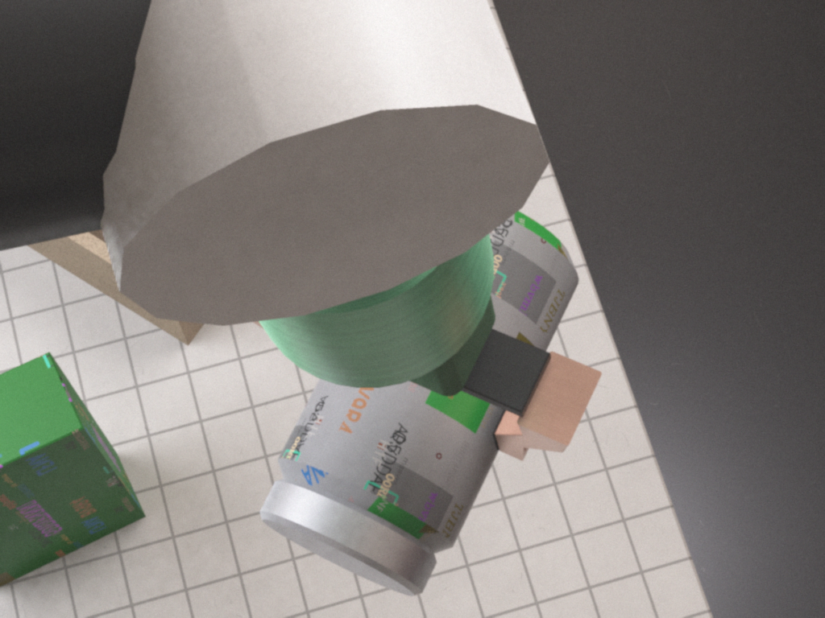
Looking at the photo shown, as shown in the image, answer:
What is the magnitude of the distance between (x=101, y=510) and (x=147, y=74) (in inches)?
23.18

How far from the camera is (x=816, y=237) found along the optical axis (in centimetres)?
173.3

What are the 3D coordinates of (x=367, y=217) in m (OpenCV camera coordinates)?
(-0.008, -0.016, 0.279)

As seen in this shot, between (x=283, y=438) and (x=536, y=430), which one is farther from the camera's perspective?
(x=283, y=438)

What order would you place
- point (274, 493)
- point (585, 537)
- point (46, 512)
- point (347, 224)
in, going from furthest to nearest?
1. point (585, 537)
2. point (46, 512)
3. point (274, 493)
4. point (347, 224)

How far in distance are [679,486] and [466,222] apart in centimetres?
138.0

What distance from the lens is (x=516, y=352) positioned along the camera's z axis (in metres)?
0.45

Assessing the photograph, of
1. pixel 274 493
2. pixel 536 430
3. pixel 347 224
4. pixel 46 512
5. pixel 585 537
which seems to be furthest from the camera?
pixel 585 537

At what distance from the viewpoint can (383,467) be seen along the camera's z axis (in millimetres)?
486

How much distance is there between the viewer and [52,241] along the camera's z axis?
2.842 ft

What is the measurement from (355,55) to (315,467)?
0.26 meters

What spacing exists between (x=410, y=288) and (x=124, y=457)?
554 millimetres

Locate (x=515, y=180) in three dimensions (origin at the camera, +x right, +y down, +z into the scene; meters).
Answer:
(0.019, -0.024, 0.285)

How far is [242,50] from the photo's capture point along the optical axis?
0.25 metres

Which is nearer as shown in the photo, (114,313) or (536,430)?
(536,430)

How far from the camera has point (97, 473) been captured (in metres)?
0.76

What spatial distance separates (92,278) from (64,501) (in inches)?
6.50

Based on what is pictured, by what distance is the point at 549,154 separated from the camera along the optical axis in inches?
69.57

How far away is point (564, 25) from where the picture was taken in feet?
5.99

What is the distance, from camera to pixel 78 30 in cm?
25.1

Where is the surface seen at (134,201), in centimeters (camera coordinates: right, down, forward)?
(-4.6, -1.8, 25.5)
